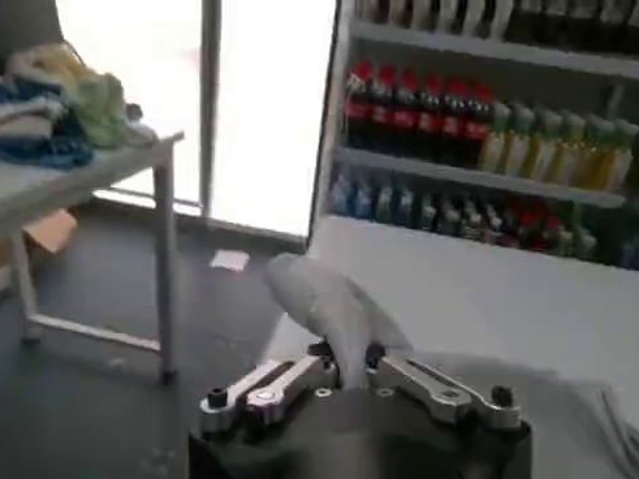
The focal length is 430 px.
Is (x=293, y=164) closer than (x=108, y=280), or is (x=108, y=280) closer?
(x=108, y=280)

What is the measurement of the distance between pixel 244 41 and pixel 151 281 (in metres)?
1.128

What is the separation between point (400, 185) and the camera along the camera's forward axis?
151.5 cm

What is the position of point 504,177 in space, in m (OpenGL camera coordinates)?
(0.559, 0.186, -1.297)

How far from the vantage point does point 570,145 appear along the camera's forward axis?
125.8cm

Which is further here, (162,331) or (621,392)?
(162,331)

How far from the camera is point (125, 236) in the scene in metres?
2.182

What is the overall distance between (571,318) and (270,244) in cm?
189.8

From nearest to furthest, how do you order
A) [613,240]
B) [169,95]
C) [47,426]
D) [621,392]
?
[621,392] → [47,426] → [613,240] → [169,95]

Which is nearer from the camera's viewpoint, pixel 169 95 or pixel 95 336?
pixel 95 336

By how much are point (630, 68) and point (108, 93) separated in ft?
4.316

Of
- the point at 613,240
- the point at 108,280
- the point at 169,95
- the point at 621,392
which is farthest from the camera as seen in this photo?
the point at 169,95

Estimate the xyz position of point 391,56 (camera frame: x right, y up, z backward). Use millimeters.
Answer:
(253, 645, -1521)

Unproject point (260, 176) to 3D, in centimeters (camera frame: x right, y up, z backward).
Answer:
(-28.6, 30.7, -210.6)

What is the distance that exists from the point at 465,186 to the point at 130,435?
1.328 metres

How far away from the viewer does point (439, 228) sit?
141.2 centimetres

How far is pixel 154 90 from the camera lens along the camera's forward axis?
2.059 meters

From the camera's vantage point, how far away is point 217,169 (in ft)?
6.971

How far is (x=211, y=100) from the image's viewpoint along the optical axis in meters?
1.973

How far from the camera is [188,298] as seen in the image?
1780 millimetres

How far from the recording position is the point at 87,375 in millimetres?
1360

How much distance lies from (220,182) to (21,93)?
136.2 centimetres

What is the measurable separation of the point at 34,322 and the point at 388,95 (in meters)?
1.379
